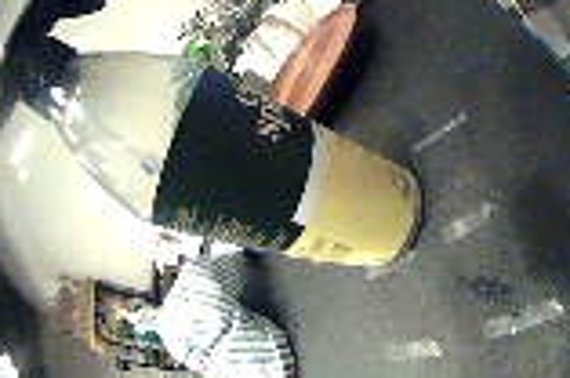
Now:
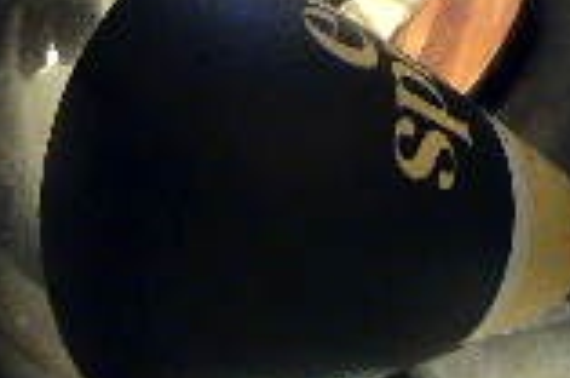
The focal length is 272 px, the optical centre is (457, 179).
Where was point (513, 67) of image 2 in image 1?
[347, 92]
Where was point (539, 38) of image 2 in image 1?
[364, 71]
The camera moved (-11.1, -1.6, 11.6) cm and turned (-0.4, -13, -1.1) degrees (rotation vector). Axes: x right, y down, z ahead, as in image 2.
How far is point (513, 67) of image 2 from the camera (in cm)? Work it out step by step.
Same point in image 1: (347, 92)
Lens distortion: too large to triangulate
Depth ≈ 22.8 cm
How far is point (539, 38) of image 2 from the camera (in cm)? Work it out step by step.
Same point in image 1: (364, 71)
Lens distortion: too large to triangulate
Depth ≈ 21.6 cm
